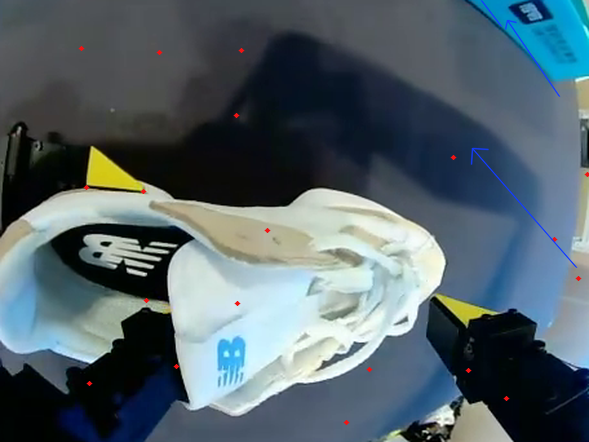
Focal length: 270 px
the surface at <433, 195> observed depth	242 millimeters.
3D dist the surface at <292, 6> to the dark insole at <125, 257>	213 millimeters.
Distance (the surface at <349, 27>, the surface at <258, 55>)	85 millimeters.
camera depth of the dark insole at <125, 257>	129 millimeters.
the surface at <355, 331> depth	136 millimeters.
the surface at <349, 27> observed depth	184 millimeters.
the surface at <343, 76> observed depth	192 millimeters.
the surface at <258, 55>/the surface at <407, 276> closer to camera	The surface at <407, 276>.
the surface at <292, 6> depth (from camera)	167 millimeters.
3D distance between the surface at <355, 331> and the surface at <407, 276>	42 millimeters.
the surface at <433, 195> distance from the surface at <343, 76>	144 millimeters.
